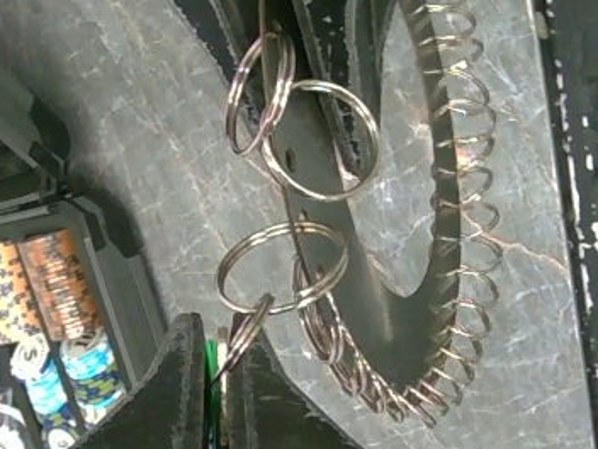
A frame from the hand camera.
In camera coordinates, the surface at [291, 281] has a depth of 46.1 centimeters.
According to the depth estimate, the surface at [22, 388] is 51.3 centimeters from the camera.
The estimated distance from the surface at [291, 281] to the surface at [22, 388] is 21.7 centimeters.
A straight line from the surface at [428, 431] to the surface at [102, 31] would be 32.0 centimeters long.
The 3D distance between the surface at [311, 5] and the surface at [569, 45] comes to 26.8 centimeters.
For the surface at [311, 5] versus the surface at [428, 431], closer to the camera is the surface at [311, 5].
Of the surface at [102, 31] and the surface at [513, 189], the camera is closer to the surface at [513, 189].
